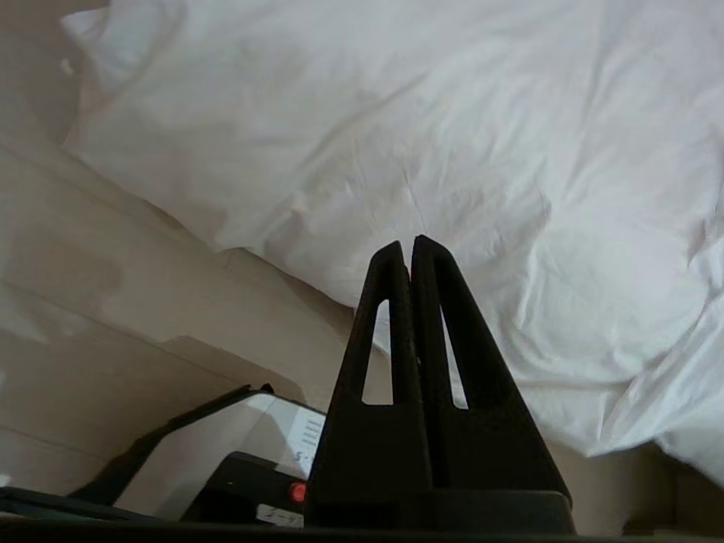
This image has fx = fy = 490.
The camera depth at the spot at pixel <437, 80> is 0.56m.
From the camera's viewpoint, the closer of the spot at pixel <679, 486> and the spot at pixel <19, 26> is the spot at pixel <19, 26>.
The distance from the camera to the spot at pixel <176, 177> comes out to 0.67m.
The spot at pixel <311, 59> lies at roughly 0.53m from the camera.
